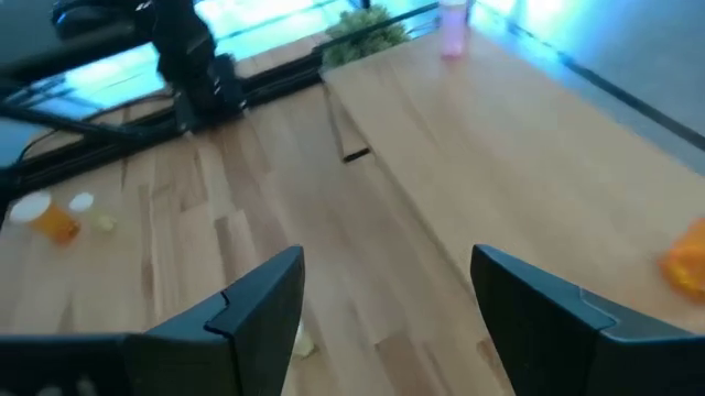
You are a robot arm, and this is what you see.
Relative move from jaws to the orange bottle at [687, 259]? right by 18.0 centimetres, down by 5.0 centimetres and forward by 8.6 centimetres
